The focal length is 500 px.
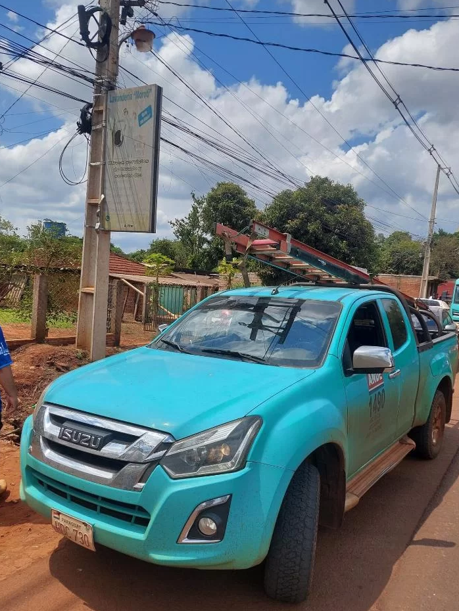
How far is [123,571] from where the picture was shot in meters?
3.00

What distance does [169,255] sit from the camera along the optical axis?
135 ft

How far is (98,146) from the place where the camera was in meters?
8.78

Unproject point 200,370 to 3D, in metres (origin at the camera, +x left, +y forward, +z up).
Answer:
(0.18, 3.20, -0.42)

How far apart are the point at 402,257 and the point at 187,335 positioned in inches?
1718

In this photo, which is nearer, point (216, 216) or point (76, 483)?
point (76, 483)

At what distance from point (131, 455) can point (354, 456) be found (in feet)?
5.45

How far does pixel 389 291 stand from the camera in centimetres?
490

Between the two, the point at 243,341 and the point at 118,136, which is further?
the point at 118,136

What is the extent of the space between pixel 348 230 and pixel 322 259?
1442cm

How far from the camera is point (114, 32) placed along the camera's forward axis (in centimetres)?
845

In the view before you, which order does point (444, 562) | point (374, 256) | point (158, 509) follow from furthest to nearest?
point (374, 256) > point (444, 562) > point (158, 509)

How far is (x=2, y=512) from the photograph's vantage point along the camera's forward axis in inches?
150

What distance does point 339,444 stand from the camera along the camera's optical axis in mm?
3045

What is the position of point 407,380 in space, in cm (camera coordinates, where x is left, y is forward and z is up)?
(-158, 440, -67)

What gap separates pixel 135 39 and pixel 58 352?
5736 millimetres

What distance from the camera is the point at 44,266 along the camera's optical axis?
10.8m

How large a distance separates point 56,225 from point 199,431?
10.8m

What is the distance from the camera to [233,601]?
2.76 m

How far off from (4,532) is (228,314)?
2.32 metres

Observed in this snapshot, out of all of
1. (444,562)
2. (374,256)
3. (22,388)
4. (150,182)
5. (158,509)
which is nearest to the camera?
(158,509)

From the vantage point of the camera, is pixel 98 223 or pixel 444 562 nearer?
pixel 444 562

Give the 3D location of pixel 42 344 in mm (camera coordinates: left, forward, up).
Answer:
(3206, 8490, -672)
